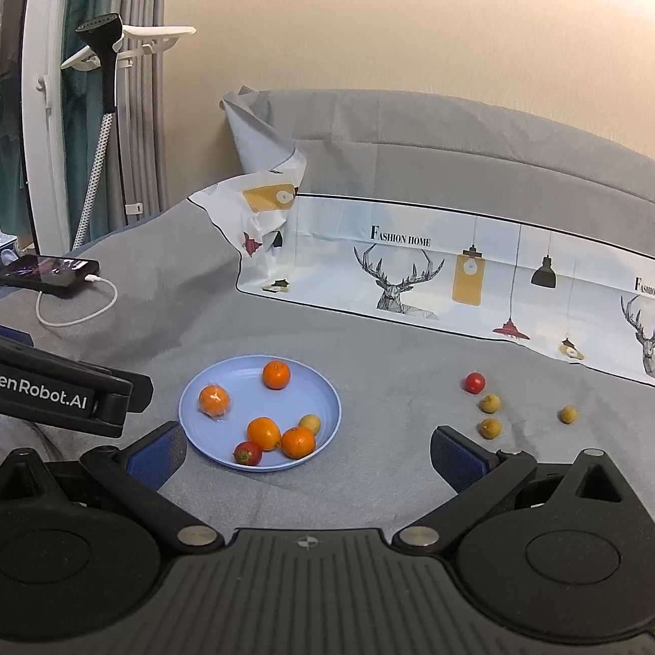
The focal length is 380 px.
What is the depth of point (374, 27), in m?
0.69
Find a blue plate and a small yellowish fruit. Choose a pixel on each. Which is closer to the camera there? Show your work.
Blue plate: pixel (308, 394), depth: about 49.8 cm
Small yellowish fruit: pixel (489, 428), depth: about 43.9 cm
Compare the depths: 43.9 < 49.8
Closer to the camera: small yellowish fruit
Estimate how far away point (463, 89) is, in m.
0.69
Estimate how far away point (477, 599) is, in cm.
4.0
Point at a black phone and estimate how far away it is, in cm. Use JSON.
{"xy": [59, 276], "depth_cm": 39.6}
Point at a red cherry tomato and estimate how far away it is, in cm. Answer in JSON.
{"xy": [246, 453], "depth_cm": 38.1}
